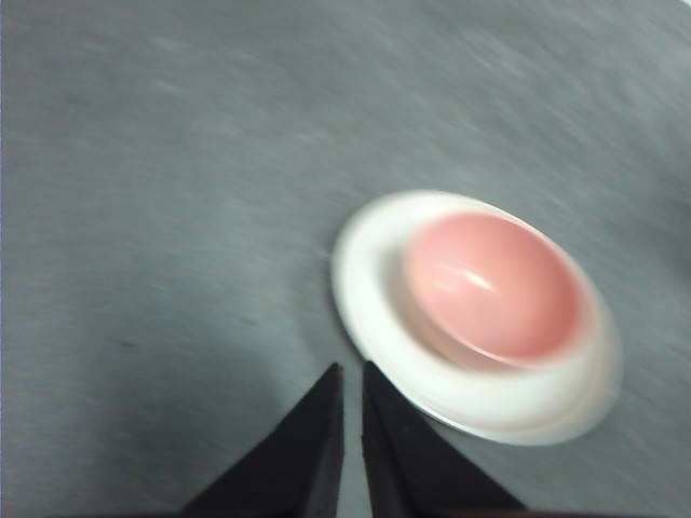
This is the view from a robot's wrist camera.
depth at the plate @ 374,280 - 14 inches
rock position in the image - Can't see any rock
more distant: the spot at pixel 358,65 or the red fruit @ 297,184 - Not found
